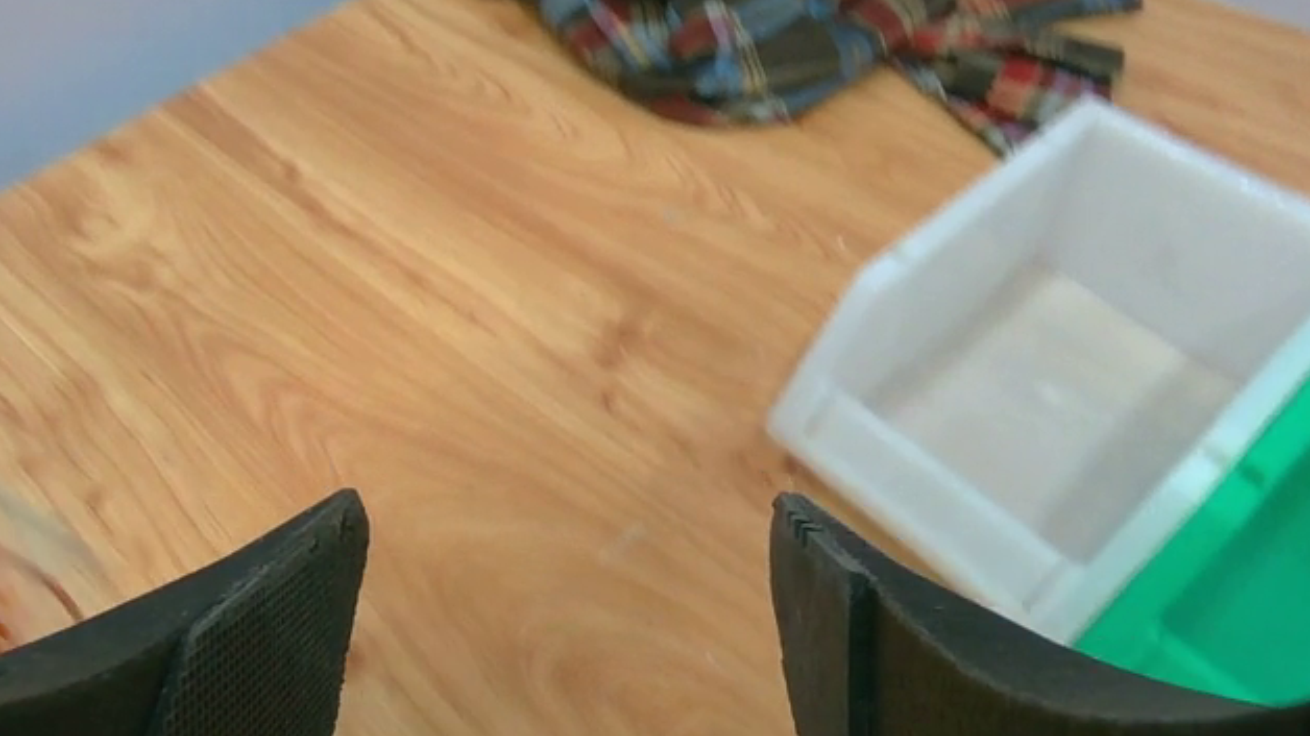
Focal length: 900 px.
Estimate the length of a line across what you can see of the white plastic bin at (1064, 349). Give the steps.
True span ≈ 12.0 cm
Edge pixels: (940, 212), (1230, 463)
Span in pixels = √((1230 − 940)² + (463 − 212)²) = 384 px
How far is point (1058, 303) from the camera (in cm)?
38.6
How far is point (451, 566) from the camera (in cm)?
33.0
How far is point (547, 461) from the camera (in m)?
0.35
